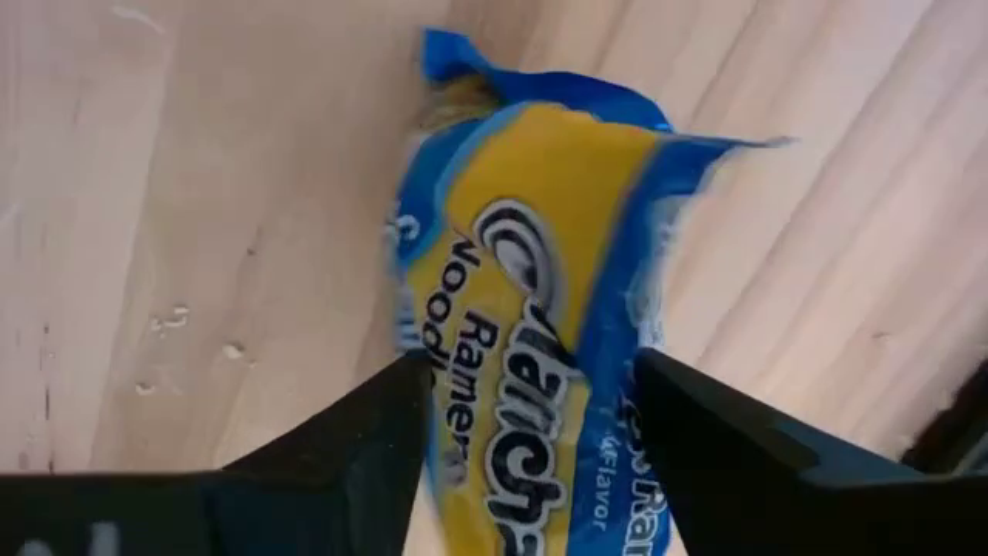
In end-effector coordinates, the vertical delta from the gripper's pointing axis to the blue-and-yellow noodle packet @ (x=553, y=175) is 41 mm up.
The distance from the camera to the blue-and-yellow noodle packet @ (x=553, y=175) is 94 mm.
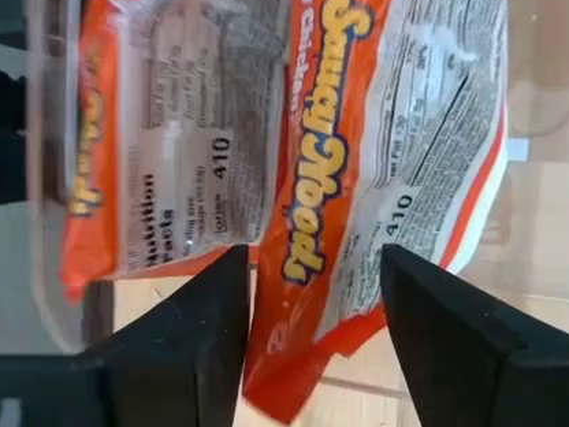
In end-effector coordinates, the vertical delta from the gripper's pointing axis to the packet @ (x=395, y=127) is 32 mm up.
The distance from the camera to the packet @ (x=395, y=127) is 101 mm.
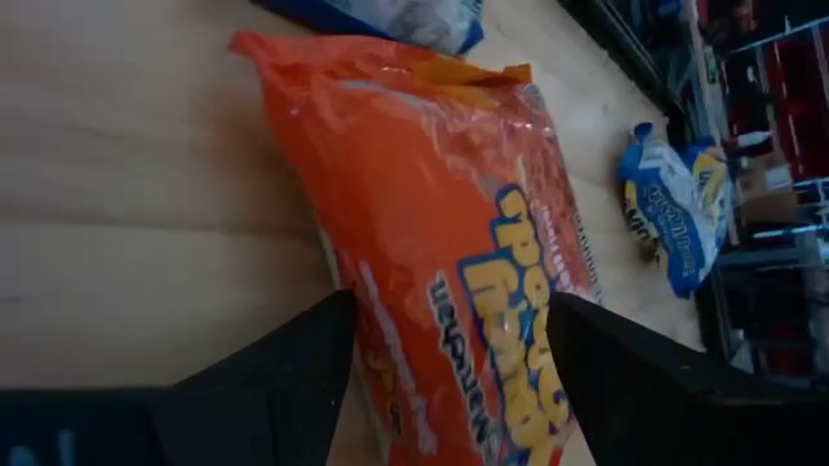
In end-effector coordinates, the vertical delta from the gripper's pointing axis to the crinkly orange-red plastic ramen packet @ (x=416, y=135) is 44 mm up.
The distance from the camera to the blue packet @ (x=435, y=25) is 134 mm.
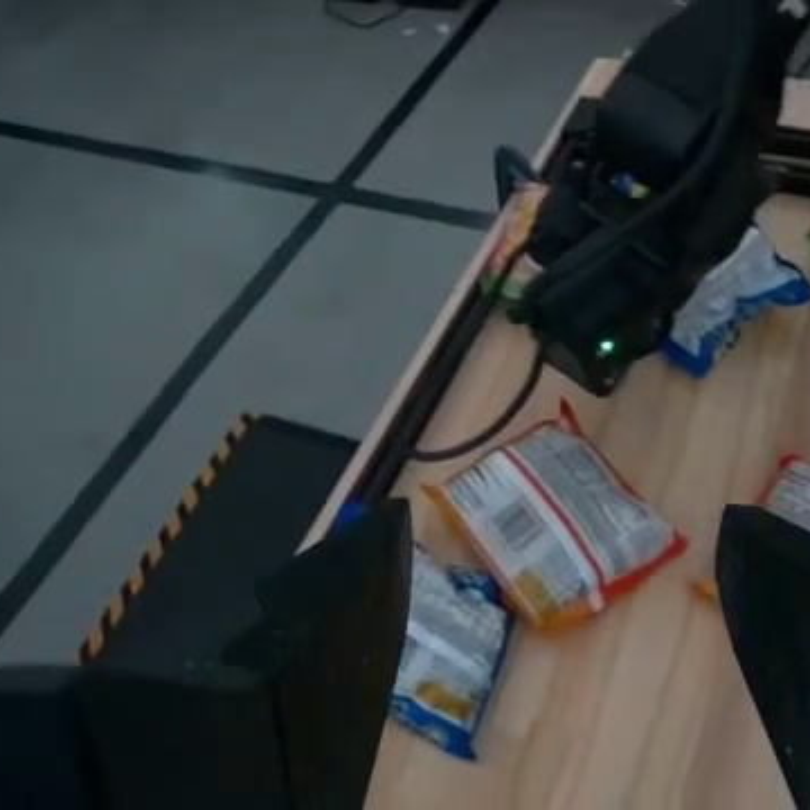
The distance from the camera to the orange-red packet @ (x=559, y=525) is 446 mm.
